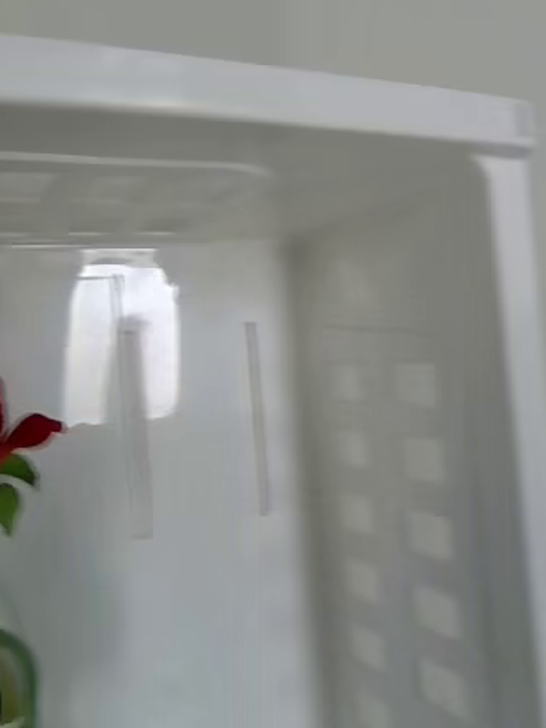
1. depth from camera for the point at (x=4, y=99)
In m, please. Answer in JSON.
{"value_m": 0.131}
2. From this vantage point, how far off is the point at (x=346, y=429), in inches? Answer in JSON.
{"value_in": 10.6}
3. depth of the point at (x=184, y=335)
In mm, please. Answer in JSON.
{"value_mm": 260}
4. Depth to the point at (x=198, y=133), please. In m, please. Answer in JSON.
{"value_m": 0.157}
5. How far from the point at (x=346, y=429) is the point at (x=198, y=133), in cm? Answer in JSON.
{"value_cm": 14.4}
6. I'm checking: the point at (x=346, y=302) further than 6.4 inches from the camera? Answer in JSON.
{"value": true}
